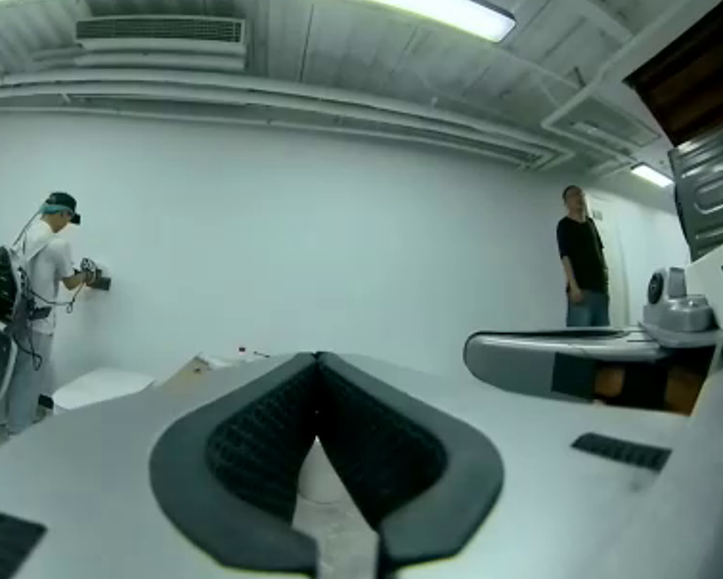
Question: How much distance lies between the spot at pixel (184, 65) and the spot at pixel (350, 117), point to point?
A. 282cm B. 145cm
Answer: B. 145cm

Question: Can you measure the spot at pixel (259, 195) to the spot at pixel (88, 21)?
A. 49cm B. 187cm C. 96cm
Answer: B. 187cm

Question: Is the spot at pixel (350, 117) at less than 90cm from the camera?
A. No B. Yes
Answer: A. No

